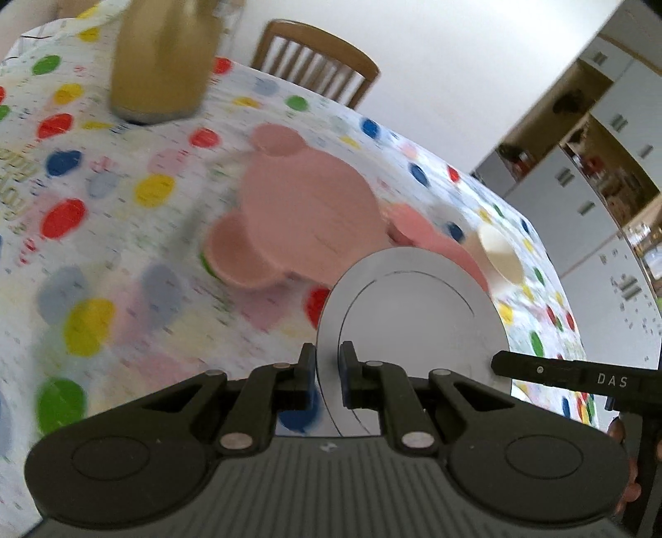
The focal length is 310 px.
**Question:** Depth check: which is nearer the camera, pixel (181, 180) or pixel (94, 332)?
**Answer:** Pixel (94, 332).

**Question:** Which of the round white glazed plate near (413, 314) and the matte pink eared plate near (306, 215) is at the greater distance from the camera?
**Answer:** The matte pink eared plate.

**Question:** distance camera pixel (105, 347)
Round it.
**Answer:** 7 inches.

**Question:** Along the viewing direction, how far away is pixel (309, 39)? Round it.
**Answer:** 35 inches.

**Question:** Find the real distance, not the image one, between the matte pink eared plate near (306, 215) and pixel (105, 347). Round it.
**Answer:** 10 inches.

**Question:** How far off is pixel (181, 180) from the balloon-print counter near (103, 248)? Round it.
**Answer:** 4 inches.

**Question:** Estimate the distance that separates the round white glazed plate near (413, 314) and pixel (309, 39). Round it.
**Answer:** 44 inches.

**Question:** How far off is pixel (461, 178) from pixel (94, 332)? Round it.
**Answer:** 27 inches.

